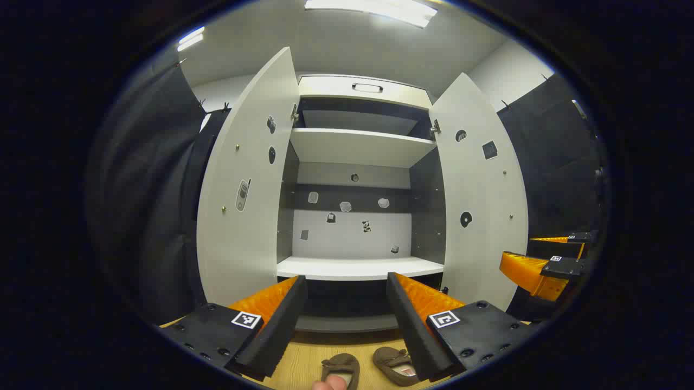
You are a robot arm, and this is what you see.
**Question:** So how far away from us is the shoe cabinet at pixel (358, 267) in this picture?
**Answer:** 0.496 m.

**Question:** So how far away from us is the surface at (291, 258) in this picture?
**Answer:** 0.606 m.

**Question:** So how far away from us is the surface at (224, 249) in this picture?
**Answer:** 0.183 m.

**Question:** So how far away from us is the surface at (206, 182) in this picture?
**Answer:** 0.156 m.

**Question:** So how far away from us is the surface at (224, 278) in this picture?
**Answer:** 0.169 m.

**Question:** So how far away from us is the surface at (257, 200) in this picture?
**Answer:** 0.305 m.

